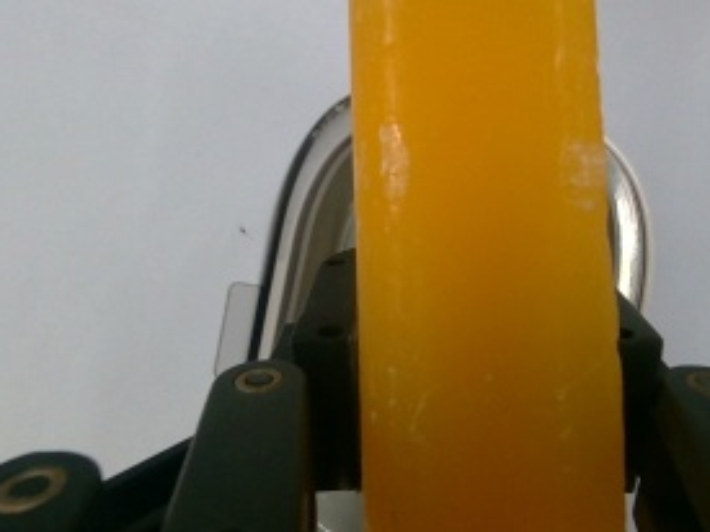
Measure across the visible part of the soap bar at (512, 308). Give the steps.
True span: about 3.5 cm
Edges: (360, 313), (616, 305)
Span in the image = sqrt((616 - 360)^2 + (313 - 305)^2) = 256 px
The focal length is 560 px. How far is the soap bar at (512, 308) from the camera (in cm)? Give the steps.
Distance = focal length * true span / span in the image = 560 * 3.5 / 256 = 7.7 cm
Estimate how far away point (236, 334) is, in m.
0.096
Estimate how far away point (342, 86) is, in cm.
18.3
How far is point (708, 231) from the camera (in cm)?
18.1
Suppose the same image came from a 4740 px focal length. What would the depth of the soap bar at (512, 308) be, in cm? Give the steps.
Distance = focal length * true span / span in the image = 4740 * 3.5 / 256 = 64.8 cm
